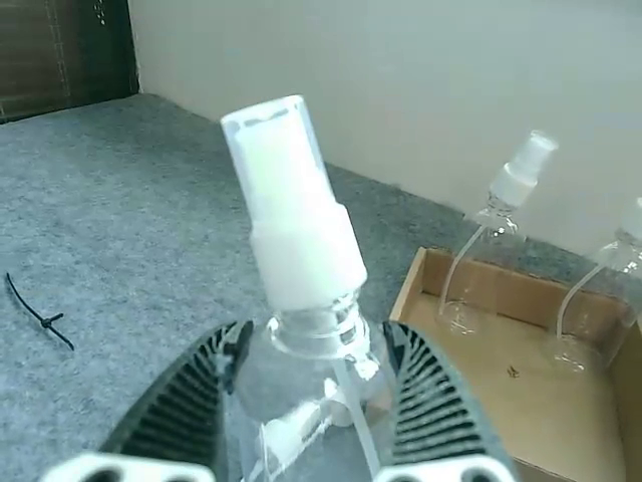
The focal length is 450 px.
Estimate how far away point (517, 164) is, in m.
0.26
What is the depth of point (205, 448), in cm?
8.6
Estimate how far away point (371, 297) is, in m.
0.35
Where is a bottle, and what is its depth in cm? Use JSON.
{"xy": [468, 291], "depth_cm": 34.3}
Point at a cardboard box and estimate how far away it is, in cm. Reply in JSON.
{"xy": [567, 426], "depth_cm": 26.9}
